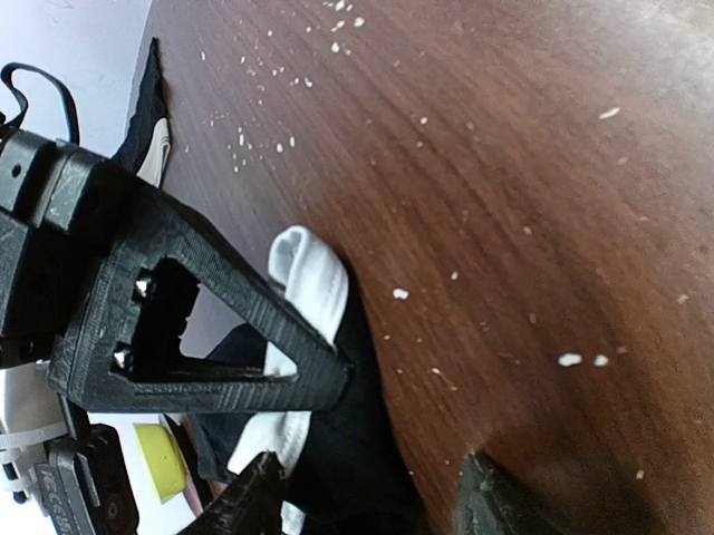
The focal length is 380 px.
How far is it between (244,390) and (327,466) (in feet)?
0.12

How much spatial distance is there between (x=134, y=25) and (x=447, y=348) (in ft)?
2.19

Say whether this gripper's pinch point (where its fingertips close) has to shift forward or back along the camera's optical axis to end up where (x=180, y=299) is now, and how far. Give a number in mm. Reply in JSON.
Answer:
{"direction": "forward", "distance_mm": 24}

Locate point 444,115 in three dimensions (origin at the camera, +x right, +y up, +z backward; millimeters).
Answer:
(19, 41, -87)

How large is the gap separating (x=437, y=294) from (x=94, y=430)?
0.431 ft

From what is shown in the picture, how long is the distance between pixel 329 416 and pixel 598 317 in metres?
0.08

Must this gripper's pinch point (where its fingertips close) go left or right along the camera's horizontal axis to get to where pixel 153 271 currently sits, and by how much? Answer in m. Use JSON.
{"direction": "left", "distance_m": 0.057}

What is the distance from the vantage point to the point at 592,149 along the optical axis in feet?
0.20

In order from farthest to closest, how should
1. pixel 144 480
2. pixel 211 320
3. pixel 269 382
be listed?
pixel 144 480 → pixel 211 320 → pixel 269 382

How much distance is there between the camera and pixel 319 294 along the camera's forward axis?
0.11 metres

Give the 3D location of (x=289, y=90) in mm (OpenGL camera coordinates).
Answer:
(-31, 75, -136)

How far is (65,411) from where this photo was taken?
0.308ft

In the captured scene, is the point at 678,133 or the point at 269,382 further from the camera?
the point at 269,382

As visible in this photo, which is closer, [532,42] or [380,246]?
[532,42]

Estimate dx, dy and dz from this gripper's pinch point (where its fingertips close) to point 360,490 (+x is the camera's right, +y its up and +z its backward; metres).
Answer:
(-0.003, -0.012, -0.010)

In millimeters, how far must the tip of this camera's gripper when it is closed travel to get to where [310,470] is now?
23

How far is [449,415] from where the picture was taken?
0.323 ft

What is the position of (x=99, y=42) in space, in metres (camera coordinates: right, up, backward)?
(-0.437, 0.386, -0.424)

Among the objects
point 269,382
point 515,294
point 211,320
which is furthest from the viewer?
point 211,320

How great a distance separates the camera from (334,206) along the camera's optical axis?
12.3cm

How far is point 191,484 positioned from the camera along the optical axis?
15.13 inches

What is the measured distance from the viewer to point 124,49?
45.7cm

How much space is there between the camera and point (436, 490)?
105 millimetres

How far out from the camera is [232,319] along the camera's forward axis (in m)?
0.20

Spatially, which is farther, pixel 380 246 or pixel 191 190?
pixel 191 190

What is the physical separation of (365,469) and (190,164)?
0.23 meters

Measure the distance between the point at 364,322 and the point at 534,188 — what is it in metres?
0.07
